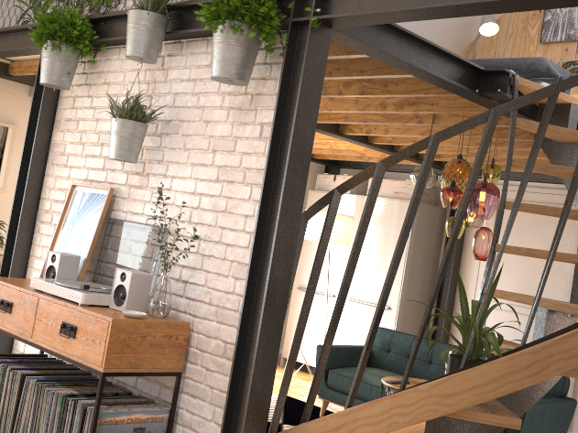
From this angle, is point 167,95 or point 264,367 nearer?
point 264,367

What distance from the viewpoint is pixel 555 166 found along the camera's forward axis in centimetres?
418

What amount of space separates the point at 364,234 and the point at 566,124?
5.89ft

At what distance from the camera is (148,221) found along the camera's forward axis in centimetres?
418

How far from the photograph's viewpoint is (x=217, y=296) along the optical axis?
12.2 feet

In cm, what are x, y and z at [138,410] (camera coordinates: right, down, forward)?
(-67, 86, 366)

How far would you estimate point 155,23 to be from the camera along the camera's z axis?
406 cm

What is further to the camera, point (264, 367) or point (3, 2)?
point (3, 2)

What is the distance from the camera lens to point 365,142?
7.21m

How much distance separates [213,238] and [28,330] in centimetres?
102

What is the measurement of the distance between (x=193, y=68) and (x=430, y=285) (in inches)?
197

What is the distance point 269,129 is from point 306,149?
264 mm

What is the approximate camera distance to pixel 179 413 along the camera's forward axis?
380 centimetres

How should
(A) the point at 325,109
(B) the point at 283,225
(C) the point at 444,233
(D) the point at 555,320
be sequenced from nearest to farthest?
1. (B) the point at 283,225
2. (D) the point at 555,320
3. (A) the point at 325,109
4. (C) the point at 444,233

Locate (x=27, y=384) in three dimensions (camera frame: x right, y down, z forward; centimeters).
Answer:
(-125, 80, 394)

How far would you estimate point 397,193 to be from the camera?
841cm

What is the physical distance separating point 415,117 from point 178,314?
2646mm

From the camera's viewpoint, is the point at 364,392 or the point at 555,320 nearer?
the point at 555,320

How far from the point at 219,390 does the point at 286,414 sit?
3184 mm

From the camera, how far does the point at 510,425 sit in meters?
3.10

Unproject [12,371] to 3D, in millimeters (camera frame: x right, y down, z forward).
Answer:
(-1367, 764, 4072)

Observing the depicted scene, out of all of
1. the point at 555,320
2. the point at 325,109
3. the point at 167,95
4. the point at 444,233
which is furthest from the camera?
the point at 444,233

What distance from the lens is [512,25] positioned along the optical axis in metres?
8.24
